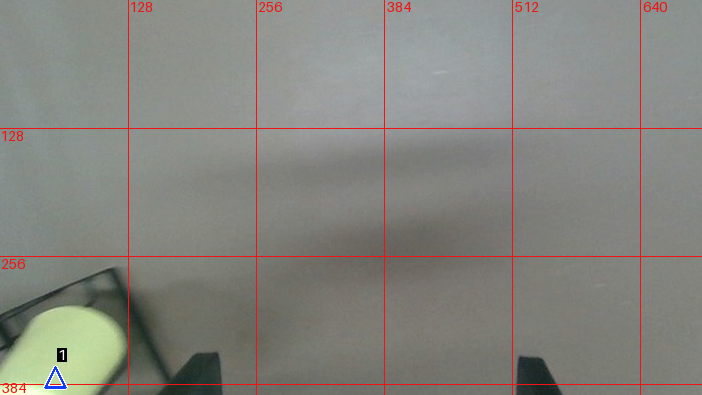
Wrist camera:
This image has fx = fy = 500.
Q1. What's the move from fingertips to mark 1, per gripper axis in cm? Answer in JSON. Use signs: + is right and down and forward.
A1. {"right_cm": -23.7, "down_cm": 9.9, "forward_cm": 18.1}

